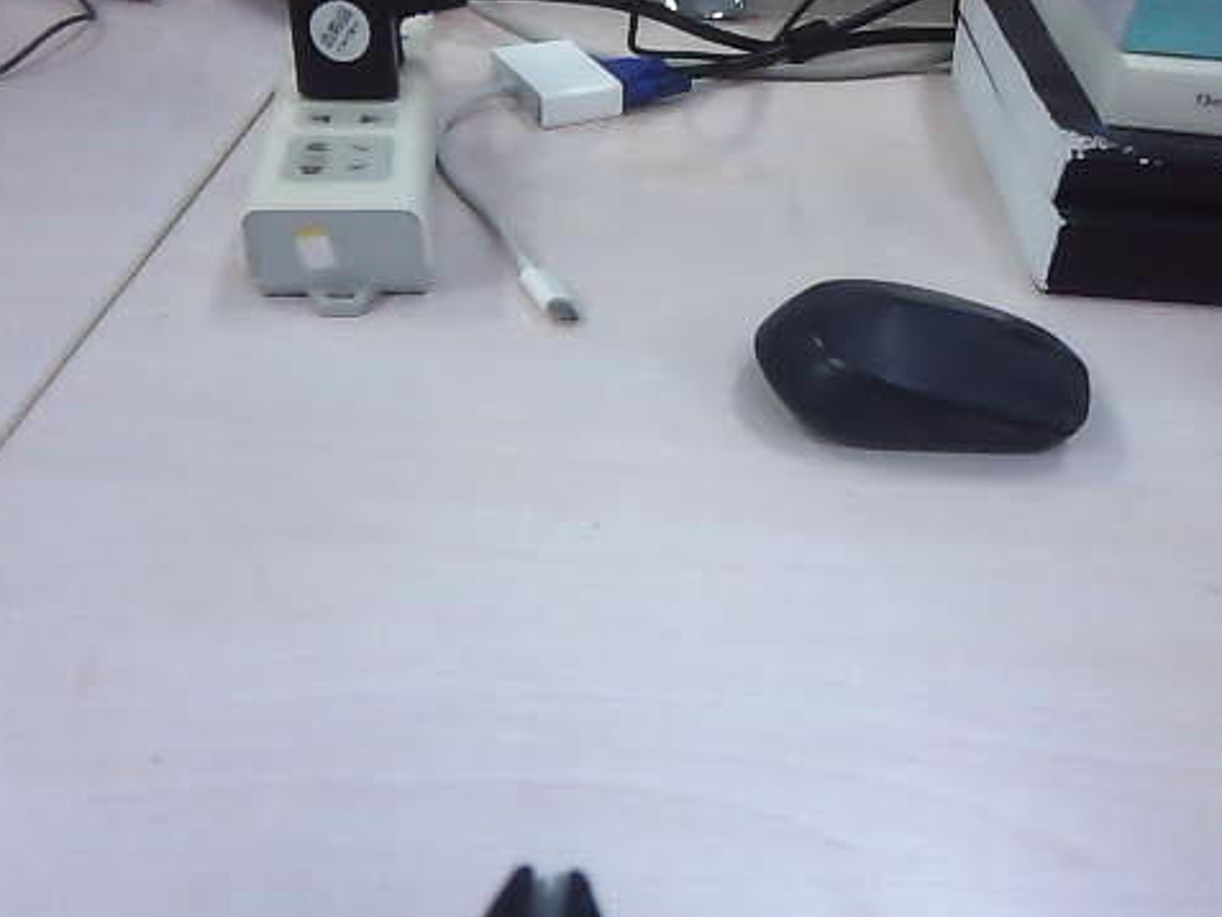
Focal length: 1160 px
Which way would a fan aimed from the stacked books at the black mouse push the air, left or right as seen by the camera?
left
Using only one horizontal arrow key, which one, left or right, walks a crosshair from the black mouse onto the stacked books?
right
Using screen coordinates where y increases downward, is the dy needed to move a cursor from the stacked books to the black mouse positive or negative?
positive
